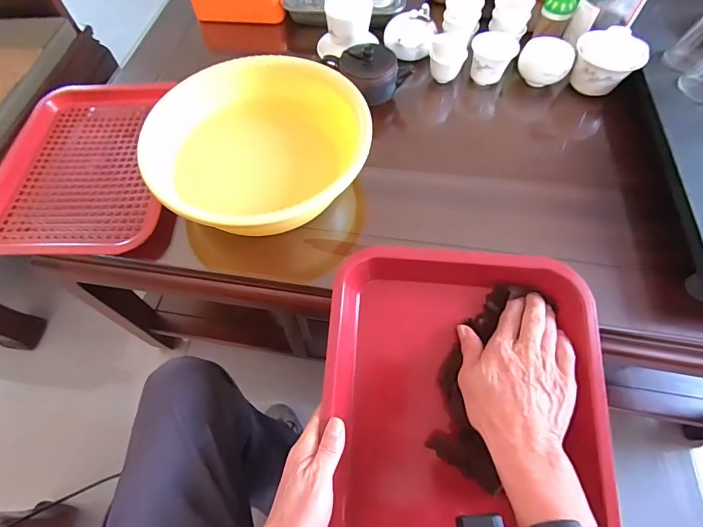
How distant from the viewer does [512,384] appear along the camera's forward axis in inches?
15.28

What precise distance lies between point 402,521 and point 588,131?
65.6 centimetres

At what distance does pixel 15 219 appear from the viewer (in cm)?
49.3

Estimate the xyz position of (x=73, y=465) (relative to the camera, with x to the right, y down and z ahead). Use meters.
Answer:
(-0.794, 0.571, 1.097)

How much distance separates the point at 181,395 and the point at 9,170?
1.367ft

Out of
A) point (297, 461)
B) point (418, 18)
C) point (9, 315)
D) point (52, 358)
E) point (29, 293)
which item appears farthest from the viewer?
point (52, 358)

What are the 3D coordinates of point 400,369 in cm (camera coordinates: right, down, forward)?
(5.5, 12.3, 48.3)

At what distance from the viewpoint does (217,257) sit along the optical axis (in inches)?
22.00

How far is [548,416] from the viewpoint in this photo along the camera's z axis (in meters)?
0.38

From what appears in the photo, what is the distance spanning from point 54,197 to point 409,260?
495mm

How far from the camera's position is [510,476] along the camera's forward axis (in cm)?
35.3

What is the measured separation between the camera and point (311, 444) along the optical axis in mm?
394

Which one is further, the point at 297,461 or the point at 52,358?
the point at 52,358

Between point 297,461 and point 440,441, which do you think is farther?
point 440,441

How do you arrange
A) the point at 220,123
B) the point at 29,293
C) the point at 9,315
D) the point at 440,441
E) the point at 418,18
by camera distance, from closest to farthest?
the point at 440,441 → the point at 220,123 → the point at 418,18 → the point at 9,315 → the point at 29,293

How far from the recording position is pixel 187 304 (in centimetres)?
85.8

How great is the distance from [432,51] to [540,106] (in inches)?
8.43

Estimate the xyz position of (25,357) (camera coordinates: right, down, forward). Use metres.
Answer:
(-0.871, 0.248, 0.992)

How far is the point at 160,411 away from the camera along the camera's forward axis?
47.4cm

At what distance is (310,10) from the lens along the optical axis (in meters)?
0.71

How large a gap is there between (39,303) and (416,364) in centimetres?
100.8

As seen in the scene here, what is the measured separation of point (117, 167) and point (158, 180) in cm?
14.4

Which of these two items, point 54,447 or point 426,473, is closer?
point 426,473
